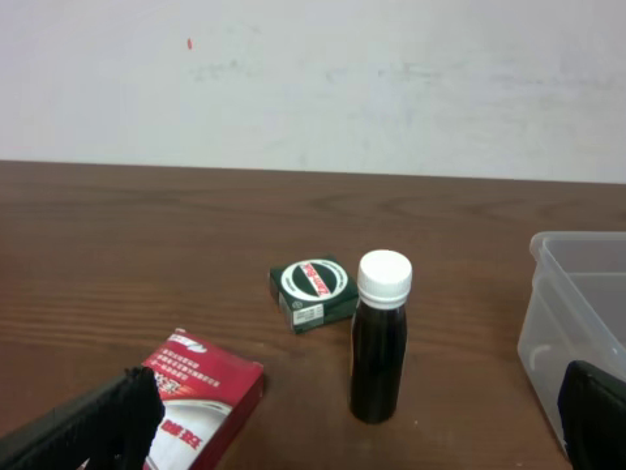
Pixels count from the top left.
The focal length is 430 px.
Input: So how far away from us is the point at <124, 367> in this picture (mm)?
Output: That's 318 millimeters.
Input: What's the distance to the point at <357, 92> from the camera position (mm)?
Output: Its depth is about 557 millimeters.
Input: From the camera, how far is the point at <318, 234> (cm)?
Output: Looks like 47.6 centimeters.
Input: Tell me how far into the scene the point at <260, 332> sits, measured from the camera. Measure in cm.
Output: 34.6 centimeters or so.
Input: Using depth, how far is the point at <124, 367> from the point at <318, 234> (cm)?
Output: It's about 23.4 centimeters.
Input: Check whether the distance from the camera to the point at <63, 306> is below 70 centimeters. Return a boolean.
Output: true
